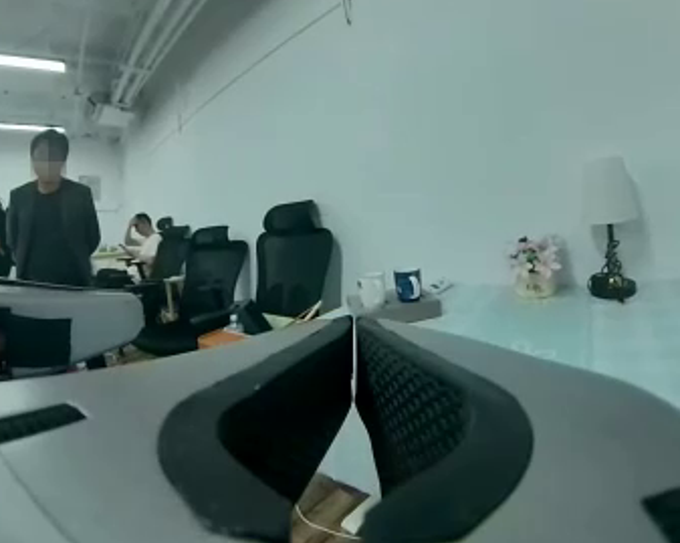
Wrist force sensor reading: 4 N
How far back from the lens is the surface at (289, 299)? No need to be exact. Close to 1.5 m.
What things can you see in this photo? Two mugs, flowers, a table lamp, office chairs, people, ceiling lights, gripper jaws
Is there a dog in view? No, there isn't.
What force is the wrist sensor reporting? The wrist sensor is reporting a force of 4 N.
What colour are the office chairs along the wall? The office chairs are black.
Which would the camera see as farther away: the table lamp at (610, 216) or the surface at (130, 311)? The table lamp at (610, 216) is the more distant one.
